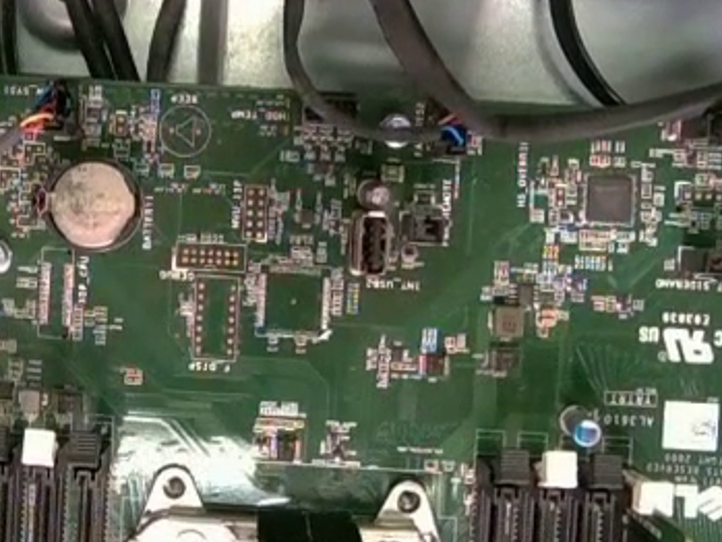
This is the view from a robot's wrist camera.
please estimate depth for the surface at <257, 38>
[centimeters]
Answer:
20.5 cm
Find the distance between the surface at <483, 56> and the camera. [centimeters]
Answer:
21.3 cm
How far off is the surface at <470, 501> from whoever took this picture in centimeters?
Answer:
20.6 cm
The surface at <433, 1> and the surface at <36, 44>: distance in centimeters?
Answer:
10.4 cm
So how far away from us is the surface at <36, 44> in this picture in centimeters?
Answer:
20.1 cm
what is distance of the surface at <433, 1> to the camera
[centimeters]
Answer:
21.0 cm
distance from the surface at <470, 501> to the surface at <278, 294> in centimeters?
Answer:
6.8 cm
